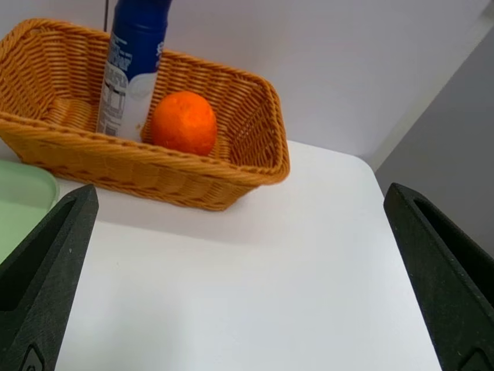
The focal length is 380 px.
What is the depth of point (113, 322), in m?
0.30
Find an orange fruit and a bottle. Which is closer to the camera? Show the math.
Orange fruit: at (182, 123), depth: about 38.8 cm
Bottle: at (141, 18), depth: about 31.0 cm
Depths: 31.0 < 38.8
Answer: bottle
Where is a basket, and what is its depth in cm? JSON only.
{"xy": [29, 94], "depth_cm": 40.6}
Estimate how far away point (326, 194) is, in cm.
49.2
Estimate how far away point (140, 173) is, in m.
0.36
